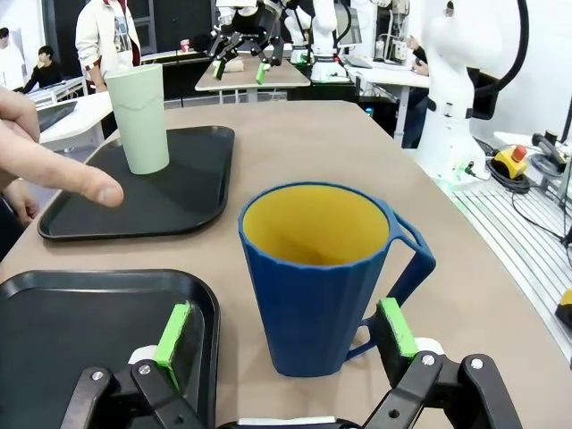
<question>Distance from the mug at (313, 277) to the spot at (431, 163)? Use meters. Leave out the unit.</question>
<answer>0.687</answer>
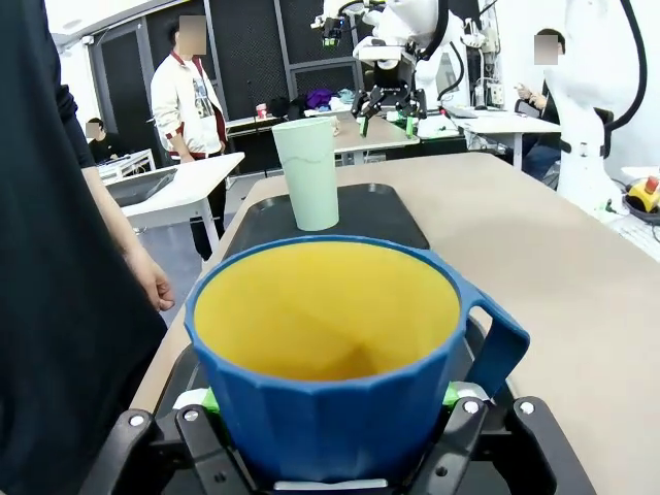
<question>Distance from the spot at (145, 222) to the spot at (286, 55)? Use meters. Leave out the unit.</question>
<answer>3.952</answer>
